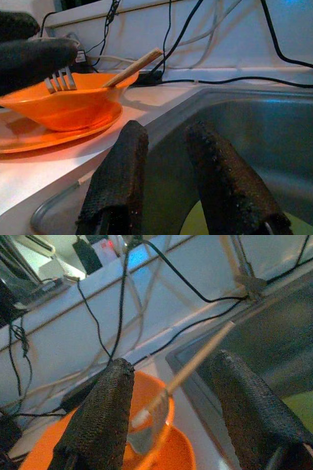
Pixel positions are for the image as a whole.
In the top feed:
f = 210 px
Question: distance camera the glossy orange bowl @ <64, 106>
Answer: Its depth is about 220 millimetres.

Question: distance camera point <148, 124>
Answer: Its depth is about 291 millimetres.

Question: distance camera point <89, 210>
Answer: Its depth is about 58 millimetres.

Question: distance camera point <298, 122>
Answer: Its depth is about 350 millimetres.

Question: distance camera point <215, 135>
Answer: Its depth is about 83 millimetres.

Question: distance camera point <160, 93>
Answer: Its depth is about 456 millimetres.

